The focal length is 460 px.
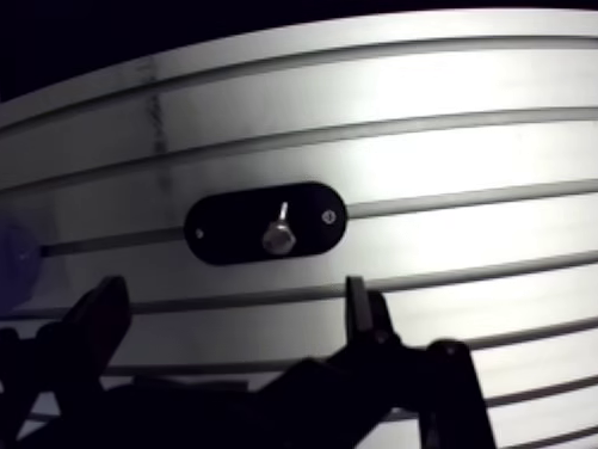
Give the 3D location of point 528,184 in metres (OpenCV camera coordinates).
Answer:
(0.147, -0.027, 0.268)

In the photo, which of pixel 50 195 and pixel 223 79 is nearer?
pixel 223 79

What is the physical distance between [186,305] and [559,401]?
288mm

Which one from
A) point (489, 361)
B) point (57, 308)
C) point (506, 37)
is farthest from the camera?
point (57, 308)

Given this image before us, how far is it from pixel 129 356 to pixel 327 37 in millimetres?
266

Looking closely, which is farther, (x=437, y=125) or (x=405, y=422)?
(x=405, y=422)

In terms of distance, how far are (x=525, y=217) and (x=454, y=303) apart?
0.244ft

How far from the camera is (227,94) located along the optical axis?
284mm

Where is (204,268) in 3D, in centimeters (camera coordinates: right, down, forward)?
(-6.3, 2.9, 30.2)

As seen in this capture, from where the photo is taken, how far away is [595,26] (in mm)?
247

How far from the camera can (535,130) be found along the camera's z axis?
0.264 meters

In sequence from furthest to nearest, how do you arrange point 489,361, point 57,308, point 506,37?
point 57,308 > point 489,361 > point 506,37

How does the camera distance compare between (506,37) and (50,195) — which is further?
(50,195)

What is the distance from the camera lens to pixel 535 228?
27.3 centimetres

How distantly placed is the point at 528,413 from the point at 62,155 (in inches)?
15.61

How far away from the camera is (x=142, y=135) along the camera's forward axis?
0.964 feet

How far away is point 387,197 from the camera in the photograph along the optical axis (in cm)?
28.1

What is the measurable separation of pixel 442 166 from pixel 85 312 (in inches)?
8.66

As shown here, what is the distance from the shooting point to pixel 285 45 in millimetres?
276

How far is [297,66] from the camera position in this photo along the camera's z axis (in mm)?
282

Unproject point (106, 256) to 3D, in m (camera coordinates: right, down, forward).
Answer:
(-0.139, 0.022, 0.311)

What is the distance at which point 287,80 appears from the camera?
0.278m

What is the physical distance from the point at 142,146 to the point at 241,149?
6.9 cm
